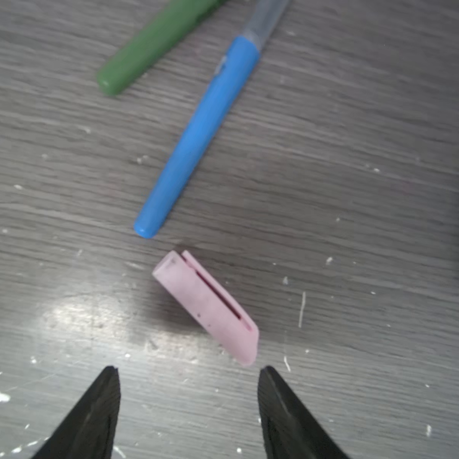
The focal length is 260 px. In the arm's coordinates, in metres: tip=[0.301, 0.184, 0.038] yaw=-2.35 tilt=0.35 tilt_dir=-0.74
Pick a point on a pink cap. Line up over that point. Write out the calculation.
Pink cap: pixel (207, 308)
Where the gripper would land: (196, 338)
Offset right in the picture ≈ 0.005 m
Offset up in the picture ≈ 0.015 m
Picture right, in the arm's axes = (cos(yaw), sin(yaw)) = (cos(-2.35), sin(-2.35)) = (-0.703, -0.711)
Picture up, in the arm's axes = (-sin(yaw), cos(yaw)) = (0.711, -0.703)
Move = offset right × picture right + offset up × picture up = 0.005 × (-0.703, -0.711) + 0.015 × (0.711, -0.703) = (0.007, -0.014) m
Target = tip + move = (0.301, 0.184) + (0.007, -0.014) = (0.308, 0.170) m
Length of the move = √(0.007² + (-0.014)²) = 0.016 m
Lined up before the move (within 0.02 m)? 0.016 < 0.02, so yes
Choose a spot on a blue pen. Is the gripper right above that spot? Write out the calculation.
Blue pen: pixel (198, 131)
Where the gripper would land: (196, 338)
Offset right in the picture ≈ 0.000 m
Offset up in the picture ≈ 0.086 m
Picture right, in the arm's axes = (cos(yaw), sin(yaw)) = (cos(-2.35), sin(-2.35)) = (-0.703, -0.711)
Picture up, in the arm's axes = (-sin(yaw), cos(yaw)) = (0.711, -0.703)
Move = offset right × picture right + offset up × picture up = 0.000 × (-0.703, -0.711) + 0.086 × (0.711, -0.703) = (0.061, -0.060) m
Target = tip + move = (0.301, 0.184) + (0.061, -0.060) = (0.362, 0.124) m
Length of the move = √(0.061² + (-0.060)²) = 0.086 m
Lined up (within 0.02 m)? 0.086 ≥ 0.02, so no
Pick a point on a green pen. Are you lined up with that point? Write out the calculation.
Green pen: pixel (154, 44)
Where the gripper would land: (196, 338)
Offset right in the picture ≈ -0.018 m
Offset up in the picture ≈ 0.117 m
Picture right, in the arm's axes = (cos(yaw), sin(yaw)) = (cos(-2.35), sin(-2.35)) = (-0.703, -0.711)
Picture up, in the arm's axes = (-sin(yaw), cos(yaw)) = (0.711, -0.703)
Move = offset right × picture right + offset up × picture up = -0.018 × (-0.703, -0.711) + 0.117 × (0.711, -0.703) = (0.096, -0.069) m
Target = tip + move = (0.301, 0.184) + (0.096, -0.069) = (0.397, 0.115) m
Length of the move = √(0.096² + (-0.069)²) = 0.118 m
Lined up (within 0.02 m)? 0.118 ≥ 0.02, so no
